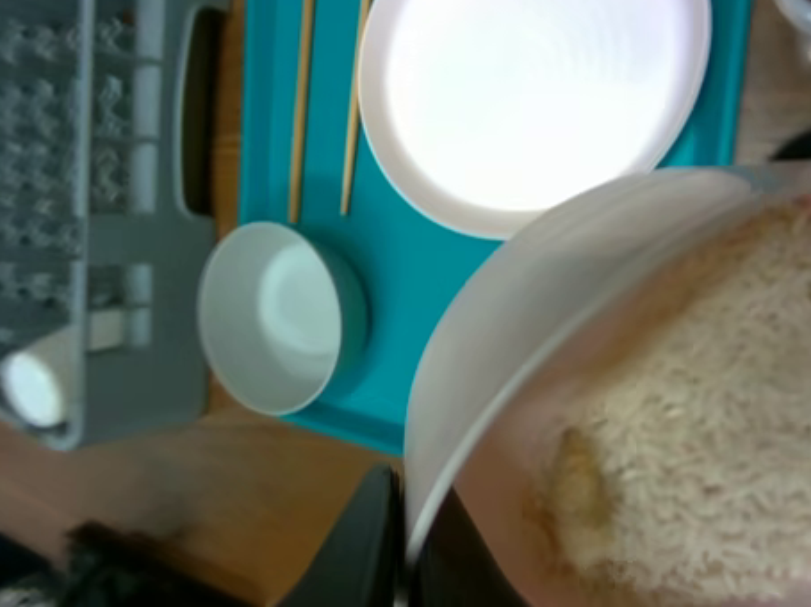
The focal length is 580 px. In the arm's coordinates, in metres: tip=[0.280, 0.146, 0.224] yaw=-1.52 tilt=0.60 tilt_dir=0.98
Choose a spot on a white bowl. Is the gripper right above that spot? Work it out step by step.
White bowl: at (284, 310)
Going straight down, the gripper lands at: (623, 320)
Gap right in the picture: about -0.226 m
Gap up in the picture: about -0.010 m
Picture right, in the arm's axes = (cos(yaw), sin(yaw)) = (cos(-1.52), sin(-1.52)) = (0.051, -0.999)
Picture up, in the arm's axes = (-sin(yaw), cos(yaw)) = (0.999, 0.051)
Move = gap right * picture right + gap up * picture up = -0.226 * (0.051, -0.999) + (-0.010) * (0.999, 0.051) = (-0.022, 0.225) m
New position = tip + move = (0.280, 0.146) + (-0.022, 0.225) = (0.258, 0.371) m
Length of the move = sqrt((-0.022)^2 + 0.225^2) = 0.226 m
Lined up (within 0.02 m)? 0.226 >= 0.02, so no
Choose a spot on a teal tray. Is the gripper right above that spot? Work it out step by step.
Teal tray: at (414, 258)
Going straight down, the gripper lands at: (623, 320)
Gap right in the picture: about -0.123 m
Gap up in the picture: about 0.029 m
Picture right, in the arm's axes = (cos(yaw), sin(yaw)) = (cos(-1.52), sin(-1.52)) = (0.051, -0.999)
Picture up, in the arm's axes = (-sin(yaw), cos(yaw)) = (0.999, 0.051)
Move = gap right * picture right + gap up * picture up = -0.123 * (0.051, -0.999) + 0.029 * (0.999, 0.051) = (0.023, 0.124) m
New position = tip + move = (0.280, 0.146) + (0.023, 0.124) = (0.303, 0.270) m
Length of the move = sqrt(0.023^2 + 0.124^2) = 0.126 m
Lined up (within 0.02 m)? 0.126 >= 0.02, so no
